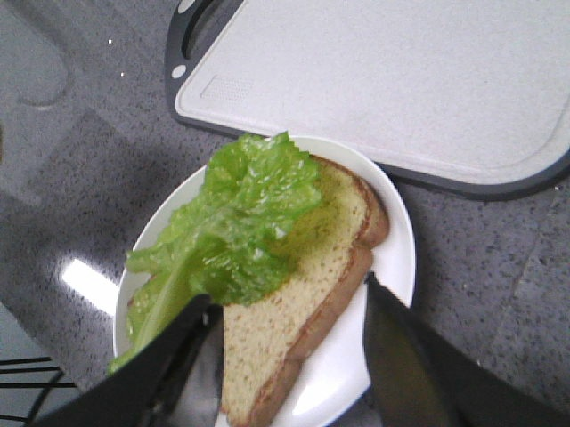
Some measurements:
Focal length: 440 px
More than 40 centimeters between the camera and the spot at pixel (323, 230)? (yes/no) No.
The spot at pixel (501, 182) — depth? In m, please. 0.219 meters.
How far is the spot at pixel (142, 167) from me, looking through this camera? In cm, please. 37.0 centimeters.
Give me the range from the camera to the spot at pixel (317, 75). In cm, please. 32.3 centimeters.
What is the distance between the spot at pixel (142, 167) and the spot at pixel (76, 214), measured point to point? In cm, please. 7.2 centimeters.
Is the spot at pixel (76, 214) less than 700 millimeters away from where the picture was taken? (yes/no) Yes.
